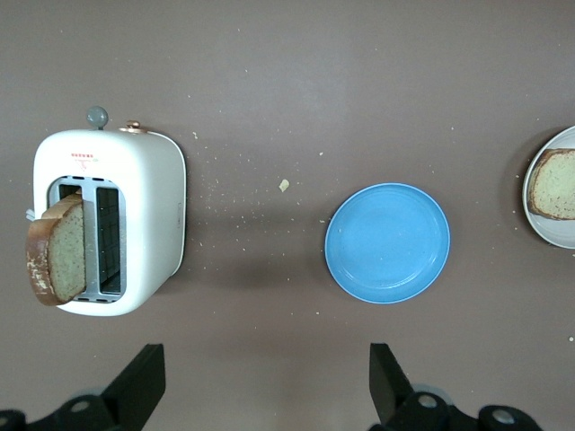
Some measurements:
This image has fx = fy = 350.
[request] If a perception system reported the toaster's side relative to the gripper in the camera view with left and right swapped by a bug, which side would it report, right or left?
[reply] right
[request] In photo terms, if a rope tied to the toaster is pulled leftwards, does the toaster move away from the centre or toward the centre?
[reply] away from the centre
